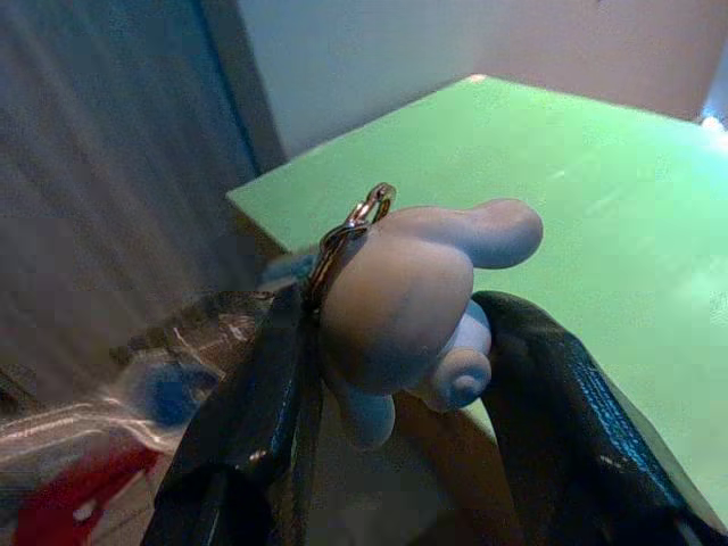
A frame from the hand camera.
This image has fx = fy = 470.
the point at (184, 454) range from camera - 0.061 metres
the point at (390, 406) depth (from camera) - 0.095 metres
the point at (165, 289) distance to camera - 0.804 metres
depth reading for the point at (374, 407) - 0.090 metres
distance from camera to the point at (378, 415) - 0.092 metres
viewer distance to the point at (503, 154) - 0.557 metres
